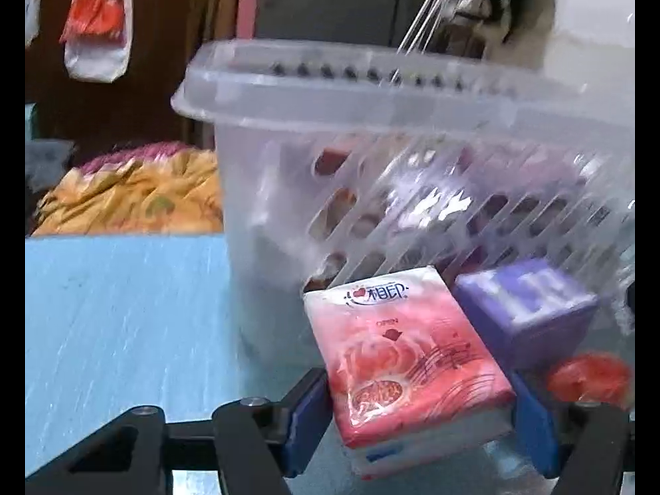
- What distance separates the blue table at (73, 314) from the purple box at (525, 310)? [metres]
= 0.228
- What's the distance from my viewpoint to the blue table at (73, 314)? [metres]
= 0.246
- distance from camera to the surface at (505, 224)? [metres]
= 0.210
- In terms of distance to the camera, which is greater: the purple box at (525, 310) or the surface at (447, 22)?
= surface at (447, 22)
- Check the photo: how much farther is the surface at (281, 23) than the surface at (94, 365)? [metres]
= 2.258
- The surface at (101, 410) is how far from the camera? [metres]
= 0.189
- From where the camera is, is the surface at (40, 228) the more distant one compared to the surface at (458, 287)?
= yes
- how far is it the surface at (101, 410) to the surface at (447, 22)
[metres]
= 1.884
